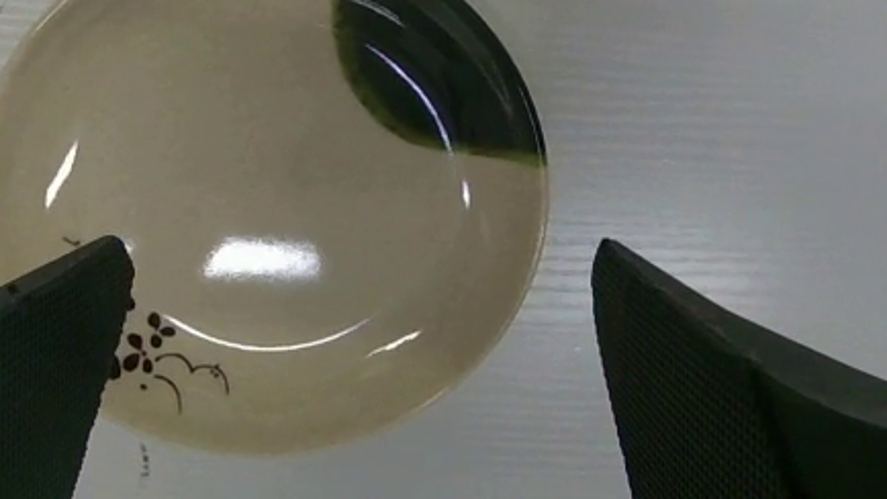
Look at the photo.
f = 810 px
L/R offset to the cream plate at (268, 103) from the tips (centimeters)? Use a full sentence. For the fingers to line up with the cream plate at (268, 103), the hand should shift 2.6 centimeters to the left.
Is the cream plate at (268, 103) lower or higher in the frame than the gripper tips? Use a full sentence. The cream plate at (268, 103) is higher in the frame.
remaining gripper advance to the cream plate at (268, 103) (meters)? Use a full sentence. Along the gripper's pointing direction, the cream plate at (268, 103) lies ahead of the fingertips by 0.066 meters.
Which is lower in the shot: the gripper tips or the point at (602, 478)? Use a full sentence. In the shot, the point at (602, 478) appears lower than the gripper tips.
